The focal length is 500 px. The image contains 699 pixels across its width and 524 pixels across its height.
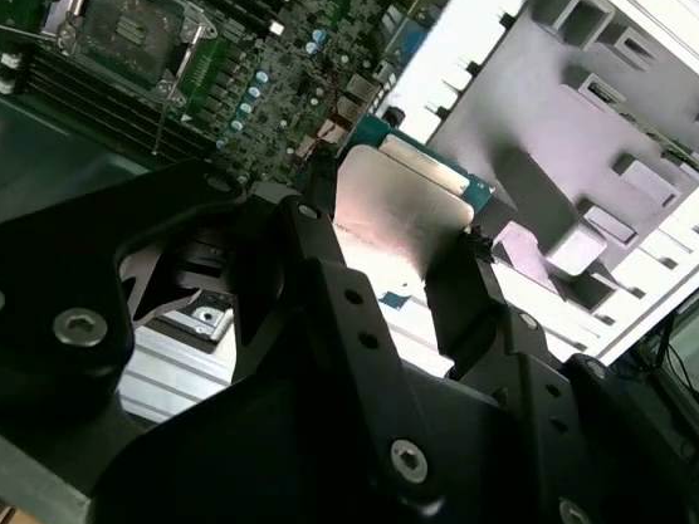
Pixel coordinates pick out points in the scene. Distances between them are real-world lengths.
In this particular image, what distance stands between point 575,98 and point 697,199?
0.519 feet

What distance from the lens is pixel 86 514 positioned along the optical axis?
0.057m

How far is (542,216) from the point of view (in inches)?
12.57

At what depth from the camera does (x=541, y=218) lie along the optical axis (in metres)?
0.320

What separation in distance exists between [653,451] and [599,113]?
360 mm

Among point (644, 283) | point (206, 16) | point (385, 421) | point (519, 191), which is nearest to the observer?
point (385, 421)

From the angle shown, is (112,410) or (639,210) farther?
(639,210)

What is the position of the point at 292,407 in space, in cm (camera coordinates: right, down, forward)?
(-0.8, 2.1, 7.3)

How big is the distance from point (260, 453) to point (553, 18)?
1.145 feet

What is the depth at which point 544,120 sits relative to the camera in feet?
1.273

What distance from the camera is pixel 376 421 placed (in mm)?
65

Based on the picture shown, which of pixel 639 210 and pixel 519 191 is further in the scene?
pixel 639 210

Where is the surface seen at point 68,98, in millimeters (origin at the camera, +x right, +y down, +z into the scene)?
(-206, -120, 362)

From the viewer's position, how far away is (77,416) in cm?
6.3

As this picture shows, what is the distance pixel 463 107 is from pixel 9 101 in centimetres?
33.7

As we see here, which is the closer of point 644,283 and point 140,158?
point 140,158

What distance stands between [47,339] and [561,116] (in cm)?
40.3

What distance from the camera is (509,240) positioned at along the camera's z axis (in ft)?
1.460

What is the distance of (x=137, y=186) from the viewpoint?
94 millimetres

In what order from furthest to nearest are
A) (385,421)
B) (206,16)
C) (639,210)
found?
(639,210) > (206,16) > (385,421)

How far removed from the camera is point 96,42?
0.342m

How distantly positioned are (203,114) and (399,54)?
18.1 cm

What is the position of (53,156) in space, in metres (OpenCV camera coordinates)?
(-0.206, -0.074, 0.346)
